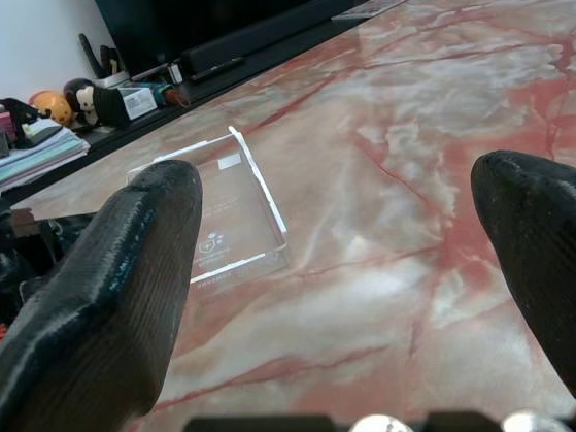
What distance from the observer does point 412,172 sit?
26.6cm

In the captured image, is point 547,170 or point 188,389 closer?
point 547,170

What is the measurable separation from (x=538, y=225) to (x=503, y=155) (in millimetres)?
22

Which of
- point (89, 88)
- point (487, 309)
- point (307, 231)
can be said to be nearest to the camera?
point (487, 309)

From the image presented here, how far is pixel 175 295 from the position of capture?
0.080m

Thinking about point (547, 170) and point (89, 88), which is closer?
point (547, 170)

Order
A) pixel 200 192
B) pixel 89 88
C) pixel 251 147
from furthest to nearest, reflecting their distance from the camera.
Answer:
pixel 89 88 → pixel 251 147 → pixel 200 192

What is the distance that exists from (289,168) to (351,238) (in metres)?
0.104

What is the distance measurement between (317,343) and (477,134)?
0.192 m

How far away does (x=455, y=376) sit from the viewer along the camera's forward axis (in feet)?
0.492

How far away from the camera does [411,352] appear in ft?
0.535

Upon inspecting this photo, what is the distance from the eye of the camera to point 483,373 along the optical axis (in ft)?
0.486

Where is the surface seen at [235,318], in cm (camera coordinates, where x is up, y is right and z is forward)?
(-4.9, -2.6, 20.4)

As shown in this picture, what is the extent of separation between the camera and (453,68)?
397mm

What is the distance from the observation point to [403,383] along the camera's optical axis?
154mm

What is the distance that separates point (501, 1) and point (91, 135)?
37.70 inches

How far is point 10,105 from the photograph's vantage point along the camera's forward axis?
0.958 metres

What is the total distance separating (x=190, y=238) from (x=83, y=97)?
1.339 metres

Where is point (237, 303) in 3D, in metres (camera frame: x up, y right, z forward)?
(-0.044, -0.026, 0.212)

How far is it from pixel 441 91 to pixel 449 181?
0.486 feet

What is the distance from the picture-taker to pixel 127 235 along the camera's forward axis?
0.064 m

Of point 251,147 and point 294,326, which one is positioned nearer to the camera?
point 294,326

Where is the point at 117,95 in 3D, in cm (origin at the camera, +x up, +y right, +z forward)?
(29.8, -42.1, 103.3)
